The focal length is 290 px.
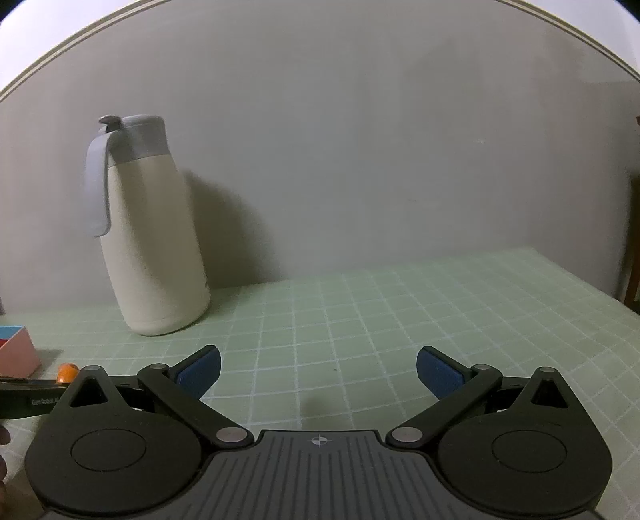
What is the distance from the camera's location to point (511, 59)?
1.184 ft

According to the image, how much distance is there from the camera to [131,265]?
29.0 centimetres

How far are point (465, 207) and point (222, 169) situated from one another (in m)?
0.398

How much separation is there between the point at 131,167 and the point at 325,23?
0.356 meters

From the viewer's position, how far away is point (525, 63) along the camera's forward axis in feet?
1.184

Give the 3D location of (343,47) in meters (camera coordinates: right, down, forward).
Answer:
(0.037, -0.350, 0.360)

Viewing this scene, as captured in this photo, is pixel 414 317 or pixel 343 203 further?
pixel 343 203

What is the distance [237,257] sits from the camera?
463 millimetres

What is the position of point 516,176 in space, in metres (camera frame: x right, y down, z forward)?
(0.363, -0.183, 0.441)

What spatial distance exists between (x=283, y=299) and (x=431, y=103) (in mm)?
380

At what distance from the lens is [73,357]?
284mm

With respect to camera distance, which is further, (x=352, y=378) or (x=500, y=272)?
(x=500, y=272)

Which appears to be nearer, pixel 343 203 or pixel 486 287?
pixel 486 287

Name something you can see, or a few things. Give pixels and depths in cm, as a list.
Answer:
- green mat (400, 312): 33.3 cm

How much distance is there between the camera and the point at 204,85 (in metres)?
0.367

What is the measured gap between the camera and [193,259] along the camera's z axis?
0.348m

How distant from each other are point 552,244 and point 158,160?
708 millimetres

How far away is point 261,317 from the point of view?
0.359 meters
